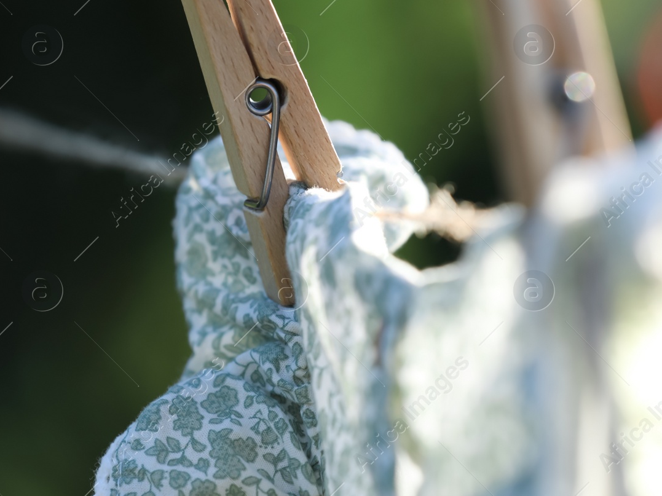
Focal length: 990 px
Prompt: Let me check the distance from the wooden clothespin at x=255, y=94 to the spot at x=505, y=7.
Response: 8.3 cm.

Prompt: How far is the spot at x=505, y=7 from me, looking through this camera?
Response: 11.1 cm.

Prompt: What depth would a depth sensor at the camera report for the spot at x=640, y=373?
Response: 12.2 cm.

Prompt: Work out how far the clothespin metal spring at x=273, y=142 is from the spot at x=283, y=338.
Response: 3.7 cm.

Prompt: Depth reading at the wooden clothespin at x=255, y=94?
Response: 18.4 cm.

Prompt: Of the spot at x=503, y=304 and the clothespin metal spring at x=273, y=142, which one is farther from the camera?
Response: The clothespin metal spring at x=273, y=142.

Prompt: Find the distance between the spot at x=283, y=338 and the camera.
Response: 18.8 cm.

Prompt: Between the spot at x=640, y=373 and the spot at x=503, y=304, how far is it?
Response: 2.0 cm.

